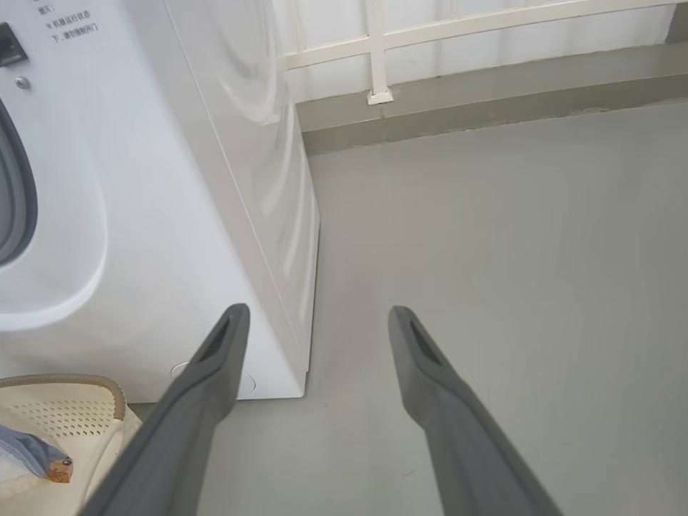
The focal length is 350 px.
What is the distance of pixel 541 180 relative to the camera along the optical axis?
715mm

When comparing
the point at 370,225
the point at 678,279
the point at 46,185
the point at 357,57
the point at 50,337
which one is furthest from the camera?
the point at 357,57

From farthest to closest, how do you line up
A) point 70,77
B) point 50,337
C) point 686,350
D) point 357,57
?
point 357,57 → point 686,350 → point 50,337 → point 70,77

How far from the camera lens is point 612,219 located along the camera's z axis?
607 mm

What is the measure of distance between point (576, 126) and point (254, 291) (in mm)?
878

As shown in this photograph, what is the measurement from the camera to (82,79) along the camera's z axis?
0.179 metres

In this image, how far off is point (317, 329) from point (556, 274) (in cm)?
36.2

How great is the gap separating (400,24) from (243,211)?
0.816m

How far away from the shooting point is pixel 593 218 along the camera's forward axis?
615mm

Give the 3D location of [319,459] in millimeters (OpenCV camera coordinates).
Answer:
(-28, 231, 398)

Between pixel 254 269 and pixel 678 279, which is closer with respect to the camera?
pixel 254 269

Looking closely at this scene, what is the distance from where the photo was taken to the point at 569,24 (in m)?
0.917

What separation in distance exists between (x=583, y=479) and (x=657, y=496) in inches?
2.40

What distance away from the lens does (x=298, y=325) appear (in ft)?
1.460

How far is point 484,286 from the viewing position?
54.7 cm

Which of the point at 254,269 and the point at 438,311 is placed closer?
the point at 254,269

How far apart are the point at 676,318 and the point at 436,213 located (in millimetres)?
369

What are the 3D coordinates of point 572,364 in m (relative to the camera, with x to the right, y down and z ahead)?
(0.271, 0.127, 0.439)

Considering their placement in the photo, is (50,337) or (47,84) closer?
(47,84)

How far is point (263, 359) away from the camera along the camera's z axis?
1.222ft

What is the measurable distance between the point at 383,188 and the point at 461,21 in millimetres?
453

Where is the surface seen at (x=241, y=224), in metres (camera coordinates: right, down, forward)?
(-0.085, -0.028, 0.284)

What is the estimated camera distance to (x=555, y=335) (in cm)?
47.1
